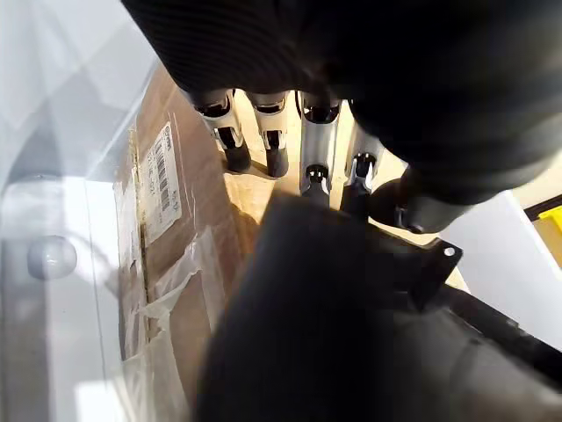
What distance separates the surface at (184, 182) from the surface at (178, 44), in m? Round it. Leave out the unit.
0.11
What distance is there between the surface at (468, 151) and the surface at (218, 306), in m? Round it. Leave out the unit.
0.11
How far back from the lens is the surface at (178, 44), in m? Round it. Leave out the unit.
0.07
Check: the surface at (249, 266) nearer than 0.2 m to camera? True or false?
true
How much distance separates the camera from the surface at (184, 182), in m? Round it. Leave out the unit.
0.17
